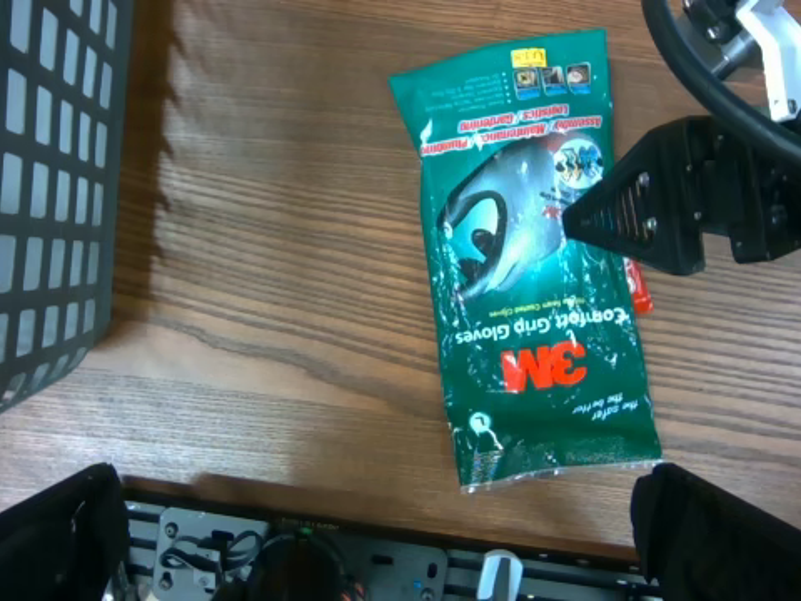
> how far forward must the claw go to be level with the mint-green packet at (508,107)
28.8 centimeters
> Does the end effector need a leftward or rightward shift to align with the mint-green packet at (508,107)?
Right
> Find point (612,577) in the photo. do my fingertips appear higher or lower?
Higher
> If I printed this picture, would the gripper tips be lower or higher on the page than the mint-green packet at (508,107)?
Lower
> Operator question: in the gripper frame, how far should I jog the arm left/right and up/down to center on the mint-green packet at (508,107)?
Right by 7.5 centimeters, up by 3.2 centimeters
